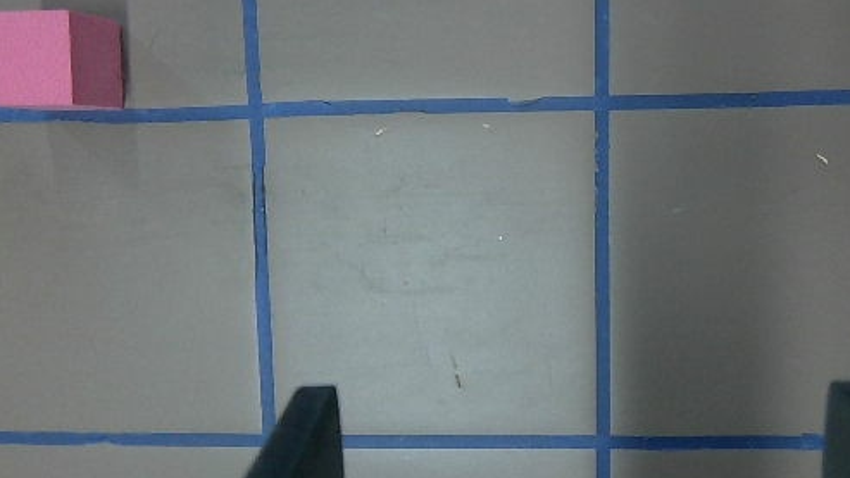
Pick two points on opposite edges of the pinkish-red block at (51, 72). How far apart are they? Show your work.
Physical size ≈ 6.0 cm
Endpoints: (51, 11), (51, 107)
Size in the image = 107 − 11 = 96 px
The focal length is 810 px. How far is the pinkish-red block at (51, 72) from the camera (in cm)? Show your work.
Distance = focal length × physical size / size in the image = 810 × 6.0 / 96 = 50.6 cm
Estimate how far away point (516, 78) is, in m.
0.55
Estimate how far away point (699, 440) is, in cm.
56.6
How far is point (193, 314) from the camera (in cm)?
57.8
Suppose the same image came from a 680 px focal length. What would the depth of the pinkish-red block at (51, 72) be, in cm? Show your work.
Distance = focal length × physical size / size in the image = 680 × 6.0 / 96 = 42.5 cm
